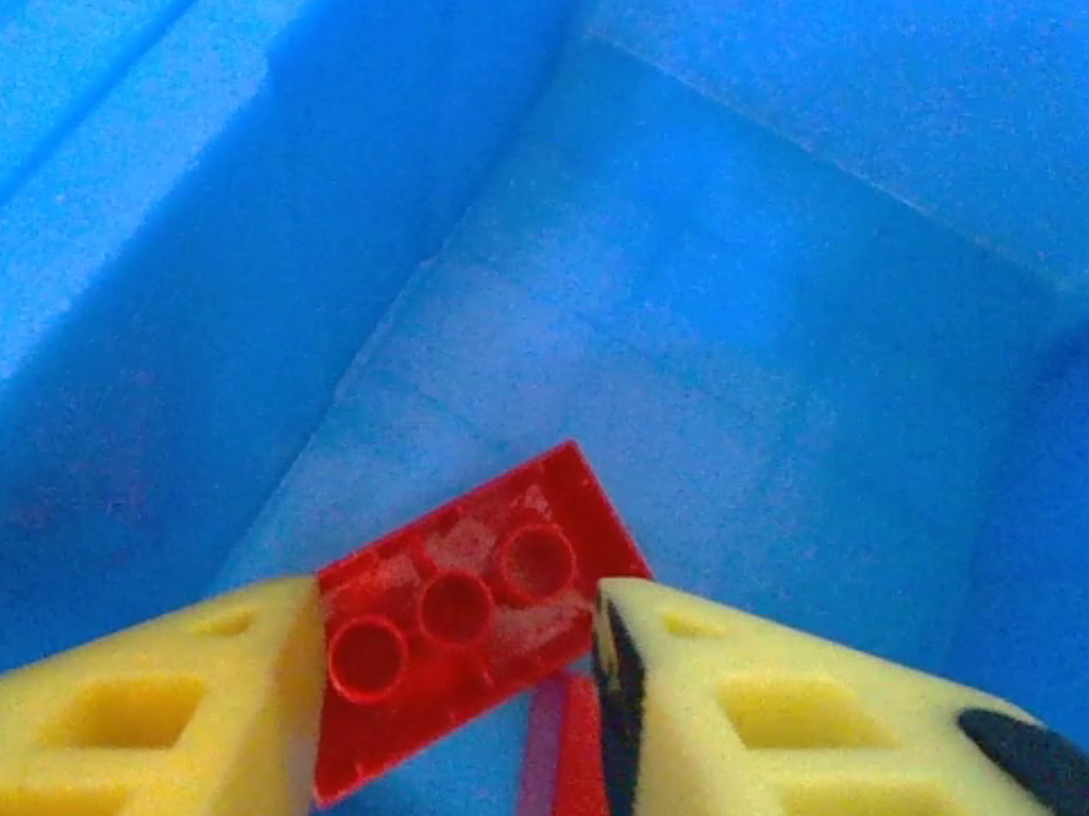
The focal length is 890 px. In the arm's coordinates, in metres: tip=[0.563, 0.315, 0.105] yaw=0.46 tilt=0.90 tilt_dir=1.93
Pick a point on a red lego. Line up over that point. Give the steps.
Red lego: at (457, 619)
Spot straight below the gripper: (419, 652)
Error right in the image ≈ 0.006 m
Error up in the image ≈ 0.005 m
Image right, in the arm's axes = (cos(yaw), sin(yaw)) = (cos(0.46), sin(0.46)) = (0.896, 0.444)
Image up, in the arm's axes = (-sin(yaw), cos(yaw)) = (-0.444, 0.896)
Move = error right × image right + error up × image up = 0.006 × (0.896, 0.444) + 0.005 × (-0.444, 0.896) = (0.003, 0.007) m
Target = tip + move = (0.563, 0.315) + (0.003, 0.007) = (0.566, 0.322) m
Distance to move = √(0.003² + 0.007²) = 0.008 m
Already lined up (within 0.02 m)? 0.008 < 0.02, so yes
